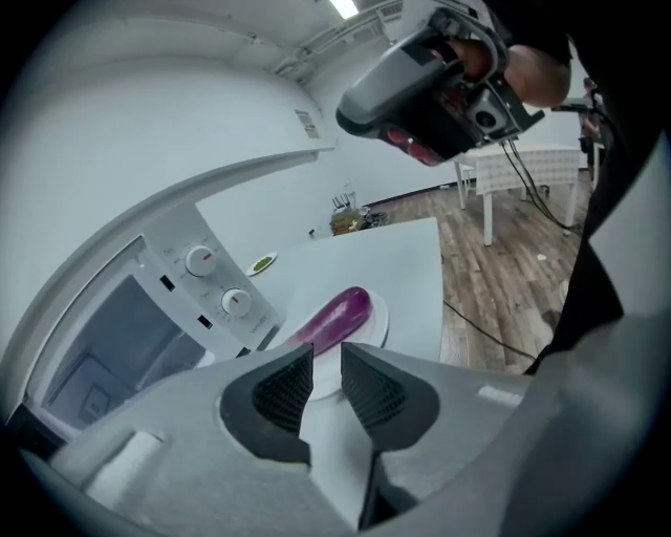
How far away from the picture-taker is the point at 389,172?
2.680 m

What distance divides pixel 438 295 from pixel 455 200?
2.715 meters

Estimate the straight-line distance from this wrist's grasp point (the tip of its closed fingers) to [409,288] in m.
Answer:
0.155

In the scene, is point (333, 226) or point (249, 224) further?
point (333, 226)

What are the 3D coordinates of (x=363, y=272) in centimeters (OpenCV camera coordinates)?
(5.6, 1.6, 30.9)

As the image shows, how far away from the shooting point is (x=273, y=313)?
10.43 inches

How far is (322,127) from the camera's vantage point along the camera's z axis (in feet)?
7.653

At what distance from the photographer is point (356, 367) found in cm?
8.6

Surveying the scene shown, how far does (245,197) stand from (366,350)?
5.435ft

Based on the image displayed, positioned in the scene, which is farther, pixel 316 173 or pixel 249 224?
pixel 316 173

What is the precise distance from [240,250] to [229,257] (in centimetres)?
126.2

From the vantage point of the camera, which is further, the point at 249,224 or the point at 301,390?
the point at 249,224

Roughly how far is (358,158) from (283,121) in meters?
1.584

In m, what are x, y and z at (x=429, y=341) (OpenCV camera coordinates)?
(0.105, 0.086, 0.150)

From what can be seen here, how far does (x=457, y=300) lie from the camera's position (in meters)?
0.889

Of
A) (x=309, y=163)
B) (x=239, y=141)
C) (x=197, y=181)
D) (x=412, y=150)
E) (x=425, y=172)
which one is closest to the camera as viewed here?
(x=412, y=150)

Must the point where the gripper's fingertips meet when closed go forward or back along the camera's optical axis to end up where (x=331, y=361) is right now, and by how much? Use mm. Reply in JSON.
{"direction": "forward", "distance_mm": 70}

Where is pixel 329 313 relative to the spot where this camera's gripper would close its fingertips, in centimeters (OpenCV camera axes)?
(-1.4, 0.7, 8.0)

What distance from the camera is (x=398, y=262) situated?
0.285 meters

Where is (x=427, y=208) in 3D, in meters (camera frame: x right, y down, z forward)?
(1.460, -0.885, 2.217)

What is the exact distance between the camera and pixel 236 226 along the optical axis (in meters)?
1.247

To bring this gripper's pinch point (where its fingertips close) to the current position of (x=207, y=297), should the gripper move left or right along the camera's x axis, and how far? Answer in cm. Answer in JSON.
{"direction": "left", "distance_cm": 18.3}

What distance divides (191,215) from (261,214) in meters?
1.474

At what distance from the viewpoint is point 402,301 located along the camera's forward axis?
211mm

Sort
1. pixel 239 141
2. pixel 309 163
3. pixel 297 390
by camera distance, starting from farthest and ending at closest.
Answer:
pixel 309 163
pixel 239 141
pixel 297 390

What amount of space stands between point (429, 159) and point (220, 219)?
147.6 centimetres

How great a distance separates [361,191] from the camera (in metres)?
3.113
